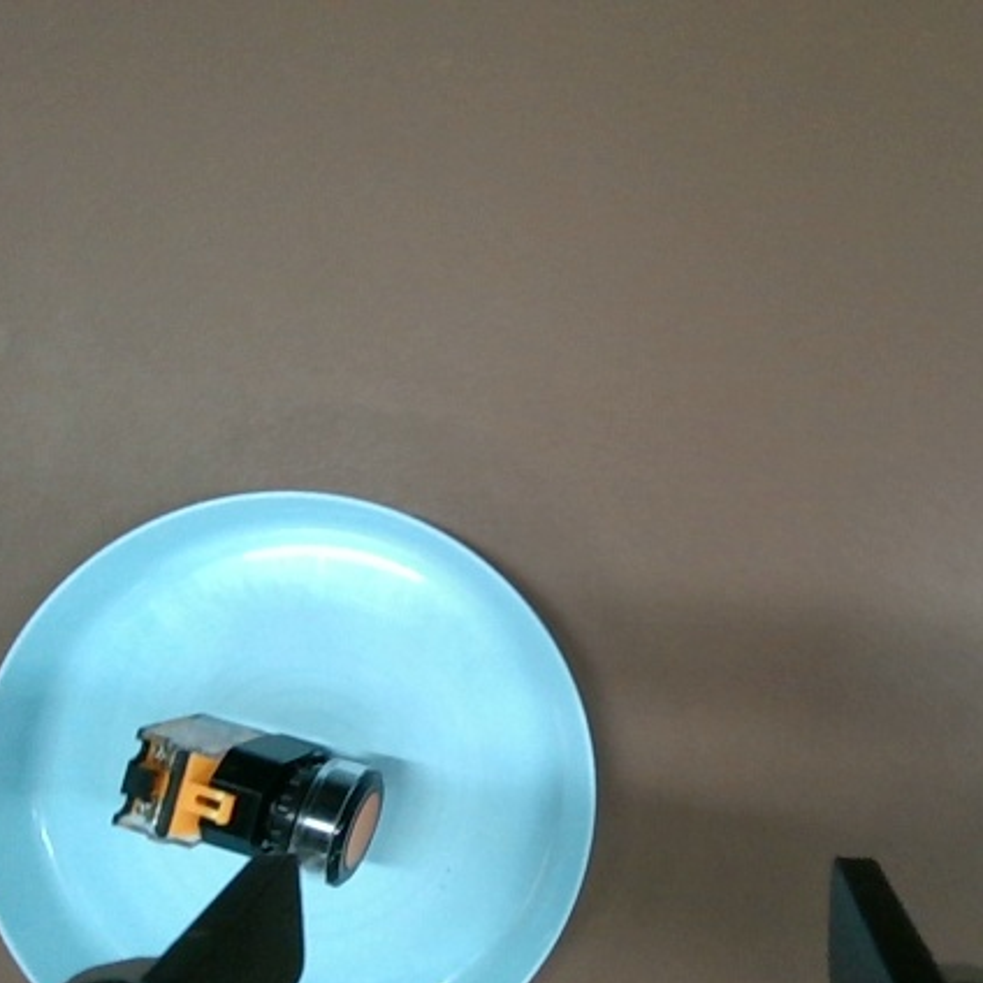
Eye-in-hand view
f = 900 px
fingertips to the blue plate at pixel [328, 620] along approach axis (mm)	125
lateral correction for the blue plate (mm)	left 83
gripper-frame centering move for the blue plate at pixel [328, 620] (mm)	left 83, then up 34
